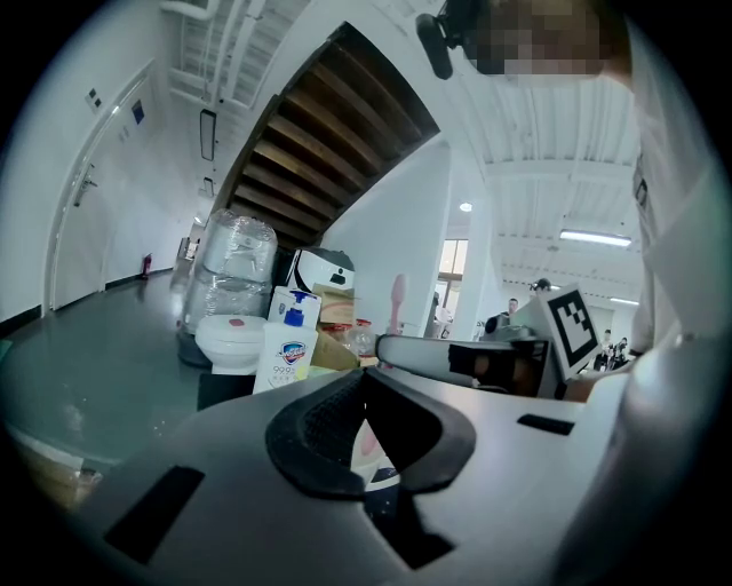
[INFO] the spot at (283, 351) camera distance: 0.24 m
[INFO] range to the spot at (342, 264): 1.49 m
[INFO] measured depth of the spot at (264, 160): 1.30 m
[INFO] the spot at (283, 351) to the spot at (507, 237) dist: 4.09 m
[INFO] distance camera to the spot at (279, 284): 1.59 m
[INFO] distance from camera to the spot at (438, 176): 1.32 m
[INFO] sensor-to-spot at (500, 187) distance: 1.74 m
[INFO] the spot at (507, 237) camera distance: 2.81 m
